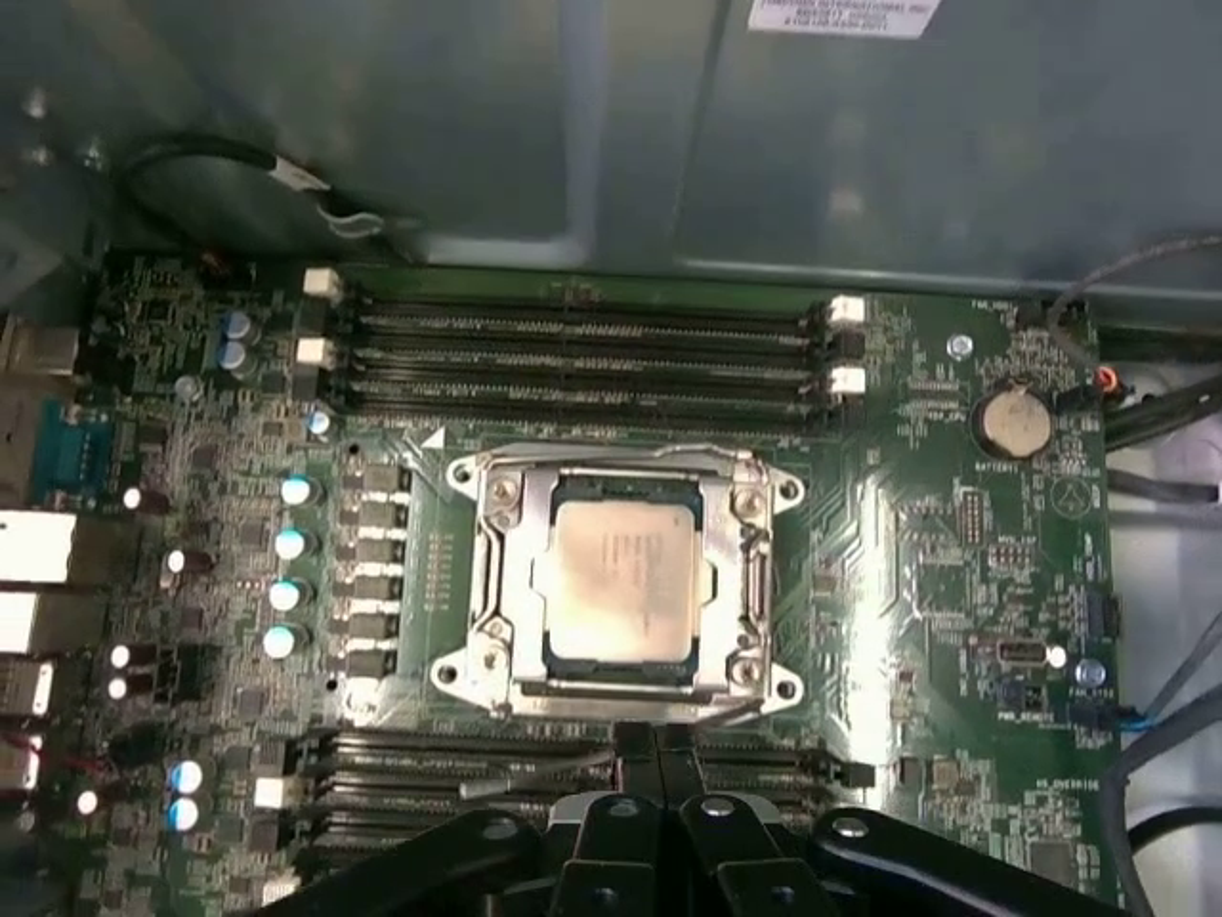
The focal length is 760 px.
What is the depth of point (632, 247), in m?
0.215
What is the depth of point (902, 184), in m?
0.176
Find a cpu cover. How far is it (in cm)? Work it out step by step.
Position in the image: (751, 574)
Edge pixels: (471, 577), (773, 586)
Span in the image = sqrt((773 - 471)^2 + (586 - 577)^2) = 302 px
True span ≈ 8.4 cm
Depth = focal length * true span / span in the image = 760 * 8.4 / 302 = 21.1 cm
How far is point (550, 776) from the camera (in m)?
0.204
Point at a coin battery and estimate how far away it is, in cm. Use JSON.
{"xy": [1007, 423], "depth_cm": 21.9}
